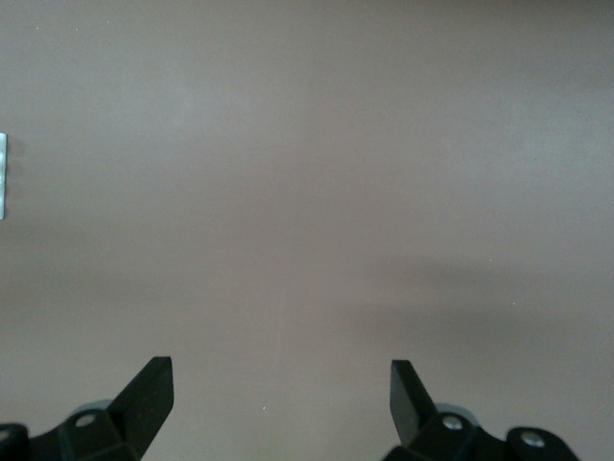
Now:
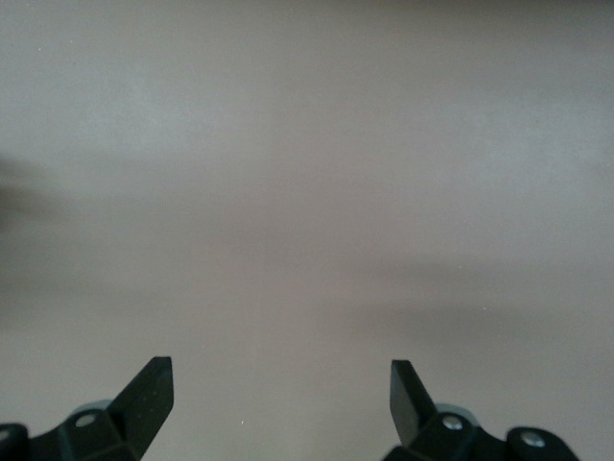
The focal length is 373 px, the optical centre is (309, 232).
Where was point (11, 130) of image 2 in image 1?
[47, 109]
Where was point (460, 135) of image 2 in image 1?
[496, 126]
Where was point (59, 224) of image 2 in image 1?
[89, 204]
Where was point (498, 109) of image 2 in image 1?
[537, 99]
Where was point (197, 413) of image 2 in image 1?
[218, 397]
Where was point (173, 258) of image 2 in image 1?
[200, 242]
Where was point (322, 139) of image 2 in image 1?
[355, 126]
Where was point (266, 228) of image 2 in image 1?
[294, 214]
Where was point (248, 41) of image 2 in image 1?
[284, 24]
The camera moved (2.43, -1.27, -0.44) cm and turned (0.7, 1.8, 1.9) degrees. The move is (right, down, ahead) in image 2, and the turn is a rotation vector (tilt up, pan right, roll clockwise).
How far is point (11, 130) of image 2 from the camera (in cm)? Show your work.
In image 1: (47, 109)
Lens distortion: small
Without the rotation = (47, 109) rotated by (-0.7, -1.8, -1.9) degrees = (26, 120)
Disparity in x = 26 - 11 = 15 px
Pixels from centre = 26 - 309 = -283 px
Depth = (focal length * move right - pixels from centre * move ahead) / disparity = (373 * 2.43 - (-283) * (-0.44)) / 15 = (906.39 - 124.52) / 15 = 781.87 / 15 = 52.1 cm
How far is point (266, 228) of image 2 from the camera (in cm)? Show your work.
In image 1: (294, 214)
Lens distortion: small
Without the rotation = (294, 214) rotated by (-0.7, -1.8, -1.9) degrees = (282, 219)
Disparity in x = 282 - 266 = 16 px
Pixels from centre = 282 - 309 = -27 px
Depth = (focal length * move right - pixels from centre * move ahead) / disparity = (373 * 2.43 - (-27) * (-0.44)) / 16 = (906.39 - 11.88) / 16 = 894.51 / 16 = 55.9 cm
